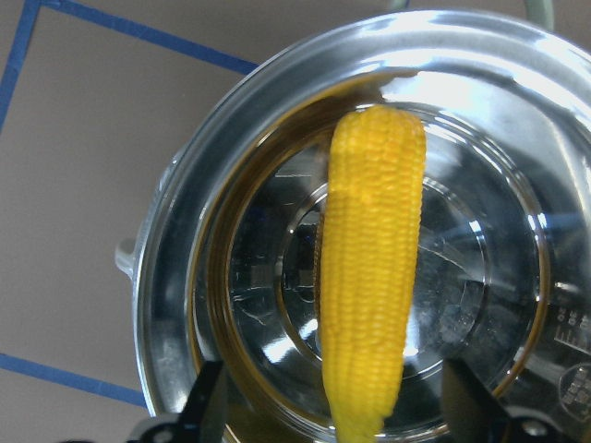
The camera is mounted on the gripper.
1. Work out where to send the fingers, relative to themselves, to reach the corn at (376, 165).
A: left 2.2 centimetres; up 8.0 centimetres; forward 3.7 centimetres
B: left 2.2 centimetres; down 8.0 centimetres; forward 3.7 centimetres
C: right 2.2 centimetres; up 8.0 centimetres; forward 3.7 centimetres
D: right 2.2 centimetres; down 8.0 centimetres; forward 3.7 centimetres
C
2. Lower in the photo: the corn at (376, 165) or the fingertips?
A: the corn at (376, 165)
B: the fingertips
B
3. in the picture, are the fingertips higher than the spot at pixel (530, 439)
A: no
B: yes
B
